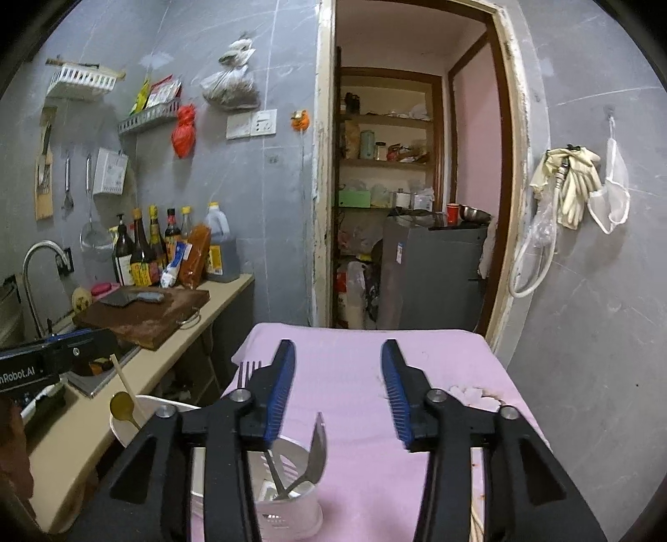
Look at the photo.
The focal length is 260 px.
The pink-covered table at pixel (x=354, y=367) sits seventeen inches from the camera.
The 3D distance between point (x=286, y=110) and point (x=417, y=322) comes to forty-five inches.
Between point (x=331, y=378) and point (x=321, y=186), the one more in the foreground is point (x=331, y=378).
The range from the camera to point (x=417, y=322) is fifty inches.
